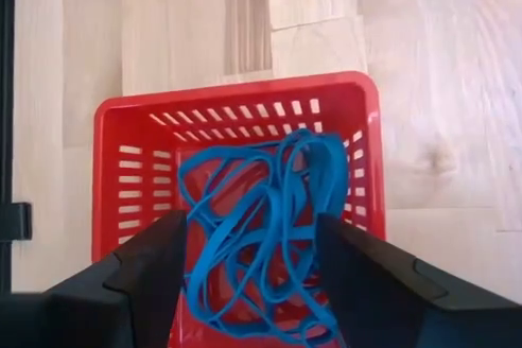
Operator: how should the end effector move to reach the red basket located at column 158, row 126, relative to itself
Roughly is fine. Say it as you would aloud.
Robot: left: four centimetres, up: two centimetres and forward: six centimetres
